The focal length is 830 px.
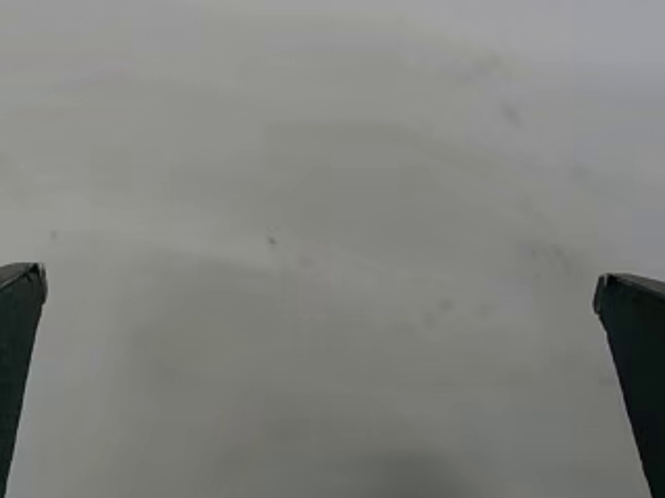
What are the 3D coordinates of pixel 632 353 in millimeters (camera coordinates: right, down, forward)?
(34, 12, 96)

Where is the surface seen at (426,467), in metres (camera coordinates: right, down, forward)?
(0.012, 0.028, 0.105)

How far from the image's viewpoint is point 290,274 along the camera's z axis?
13.2 cm

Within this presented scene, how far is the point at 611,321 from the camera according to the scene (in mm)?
99

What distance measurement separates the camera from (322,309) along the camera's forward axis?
0.421 ft

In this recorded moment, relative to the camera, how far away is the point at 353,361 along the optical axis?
121 millimetres

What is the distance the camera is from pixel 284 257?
0.134 meters

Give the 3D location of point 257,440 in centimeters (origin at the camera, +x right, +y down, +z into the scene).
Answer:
(-1.0, 2.5, 10.6)

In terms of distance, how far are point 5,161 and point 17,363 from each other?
0.237 ft

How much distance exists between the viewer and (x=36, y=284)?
0.304 feet

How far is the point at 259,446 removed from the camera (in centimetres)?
10.5

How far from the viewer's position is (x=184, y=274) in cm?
12.9

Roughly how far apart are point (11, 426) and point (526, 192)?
0.099 m

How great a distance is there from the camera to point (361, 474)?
0.343ft
